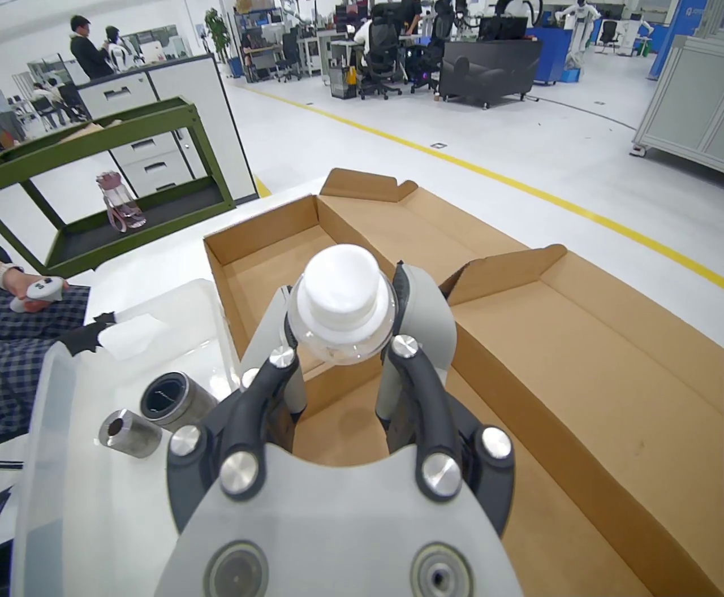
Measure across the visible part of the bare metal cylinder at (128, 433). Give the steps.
Physical span ≈ 6.1 cm
Edges: (103, 422), (157, 447)
Span in pixels = √((157 − 103)² + (447 − 422)²) = 60 px
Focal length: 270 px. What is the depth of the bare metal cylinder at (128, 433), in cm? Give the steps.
Depth = focal length × physical span ÷ span in pixels = 270 × 6.1 ÷ 60 = 27.4 cm
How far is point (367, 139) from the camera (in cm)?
257.6
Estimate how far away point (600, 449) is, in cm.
18.7
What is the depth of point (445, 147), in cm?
226.4
